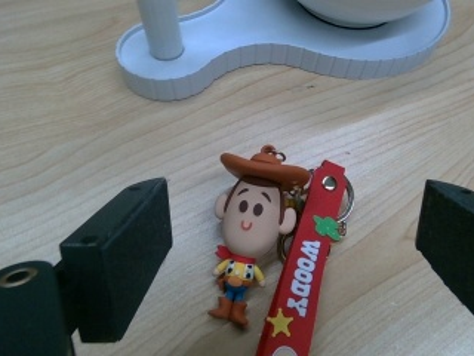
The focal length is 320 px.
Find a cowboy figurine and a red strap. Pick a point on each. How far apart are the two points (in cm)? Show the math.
Cowboy figurine: at (255, 217), depth ≈ 13.2 cm
Red strap: at (288, 325), depth ≈ 12.3 cm
Offset across the image ≈ 4.3 cm
Depth offset = 13.2 − 12.3 = 0.9 cm
Total distance = √(offset across the image² + depth offset²) = √(4.3² + 0.9²) = 4.4 cm
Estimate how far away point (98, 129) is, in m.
0.176
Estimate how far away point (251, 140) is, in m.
0.182
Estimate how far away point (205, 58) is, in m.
0.191
